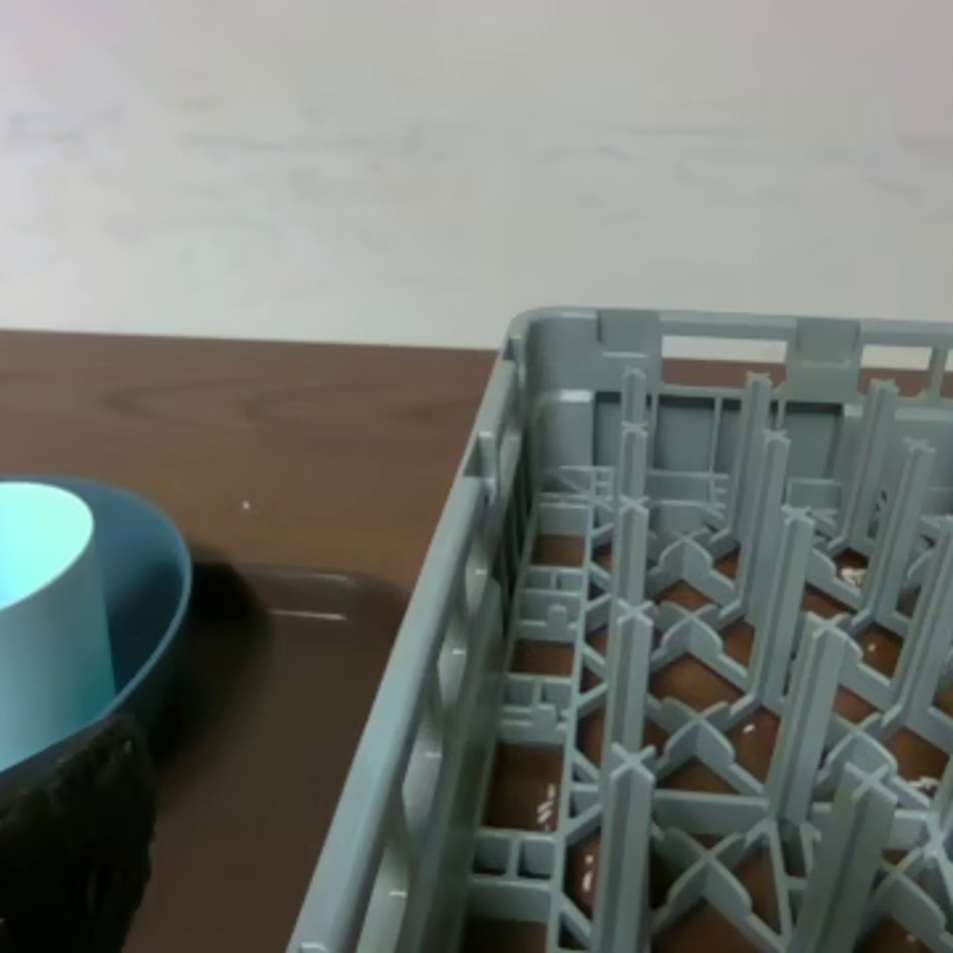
What's the distance from the claw tips to the brown tray at <289, 631> (centimeters)? Number only.
Answer:
28.8
